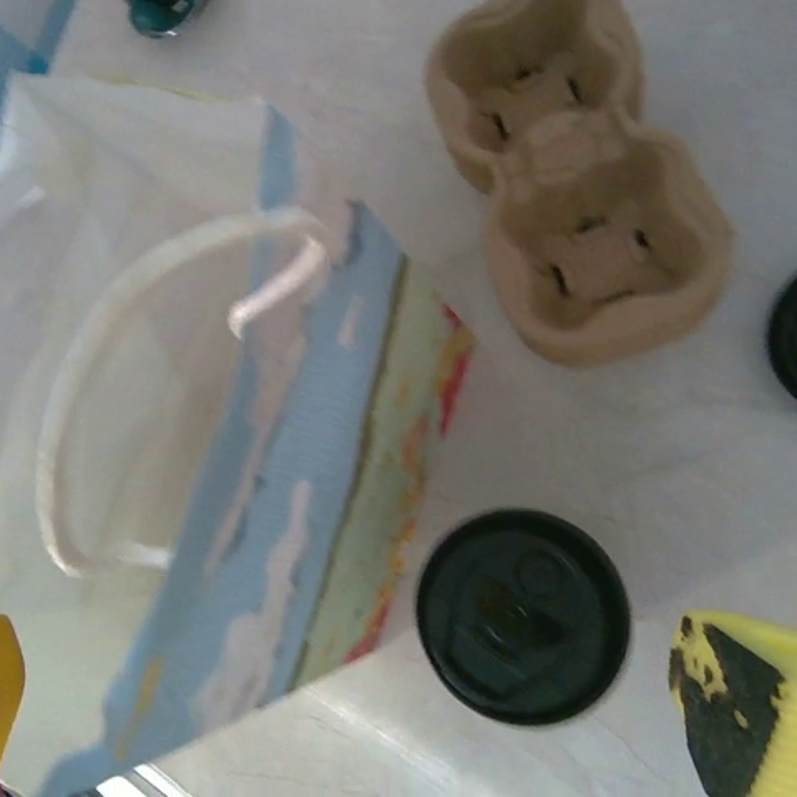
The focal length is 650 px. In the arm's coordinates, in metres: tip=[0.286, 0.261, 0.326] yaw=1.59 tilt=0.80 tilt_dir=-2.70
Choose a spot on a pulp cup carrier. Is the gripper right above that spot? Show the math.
Pulp cup carrier: pixel (581, 185)
Spot straight below the gripper: (526, 594)
Offset right in the image ≈ 0.039 m
Offset up in the image ≈ 0.201 m
Image right, in the arm's axes = (cos(yaw), sin(yaw)) = (cos(1.59), sin(1.59)) = (-0.019, 1.000)
Image up, in the arm's axes = (-sin(yaw), cos(yaw)) = (-1.000, -0.019)
Move = offset right · image right + offset up · image up = 0.039 · (-0.019, 1.000) + 0.201 · (-1.000, -0.019) = (-0.202, 0.035) m
New position = tip + move = (0.286, 0.261) + (-0.202, 0.035) = (0.084, 0.296) m
Distance to move = √((-0.202)² + 0.035²) = 0.205 m
Lined up (within 0.02 m)? 0.205 ≥ 0.02, so no
